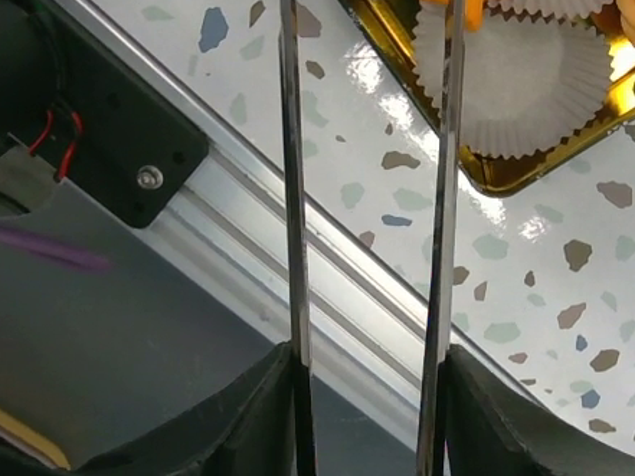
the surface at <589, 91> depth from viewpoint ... 23.2 cm
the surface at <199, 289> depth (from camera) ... 35.0 cm
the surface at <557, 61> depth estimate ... 23.2 cm
